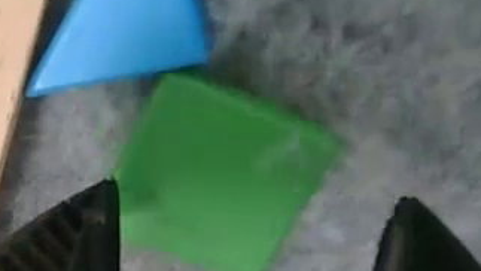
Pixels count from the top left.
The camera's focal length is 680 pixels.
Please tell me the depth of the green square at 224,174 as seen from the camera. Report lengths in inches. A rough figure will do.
Approximately 5 in
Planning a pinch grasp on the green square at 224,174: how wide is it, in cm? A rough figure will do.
Approximately 3 cm
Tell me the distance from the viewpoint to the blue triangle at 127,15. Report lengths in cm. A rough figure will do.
Approximately 11 cm
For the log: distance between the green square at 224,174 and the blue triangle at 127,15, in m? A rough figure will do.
Approximately 0.03 m
